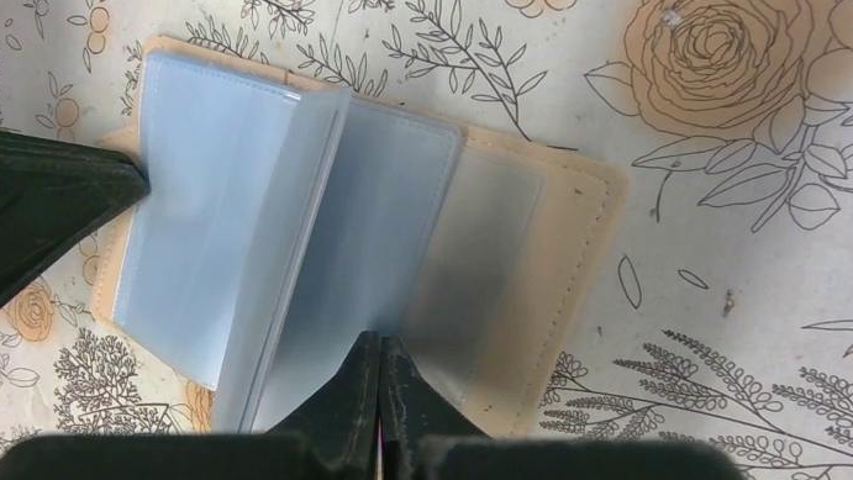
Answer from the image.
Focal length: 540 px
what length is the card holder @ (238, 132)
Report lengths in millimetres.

103 mm

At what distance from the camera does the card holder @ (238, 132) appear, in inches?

6.7 in

